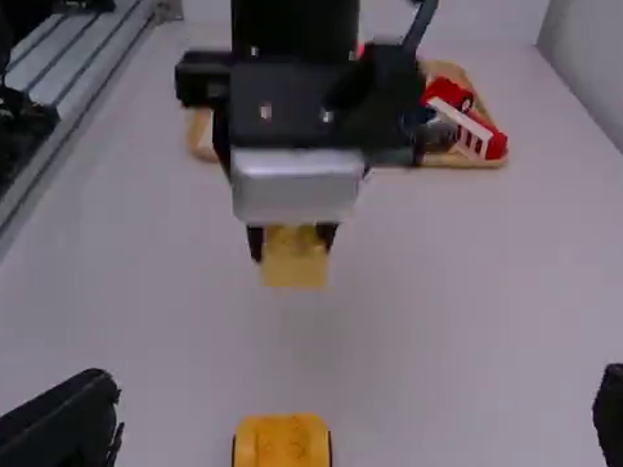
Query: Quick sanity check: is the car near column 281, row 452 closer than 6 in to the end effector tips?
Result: nope
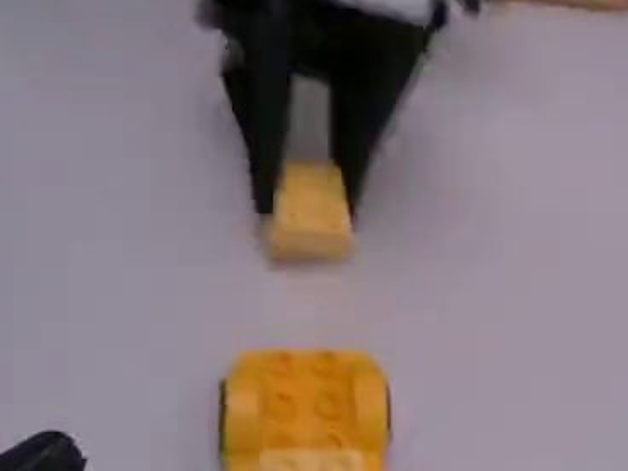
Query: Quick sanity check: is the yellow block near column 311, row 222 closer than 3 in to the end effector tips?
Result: nope
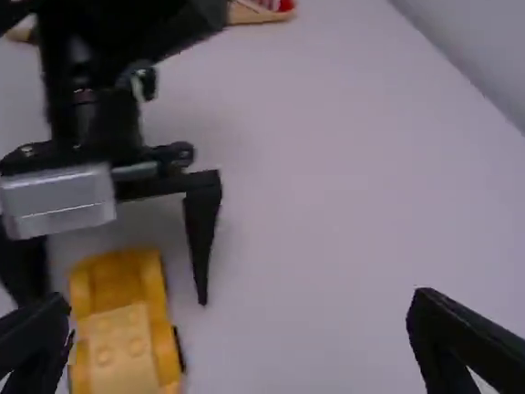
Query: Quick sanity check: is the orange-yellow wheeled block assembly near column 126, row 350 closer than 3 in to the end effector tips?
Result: nope
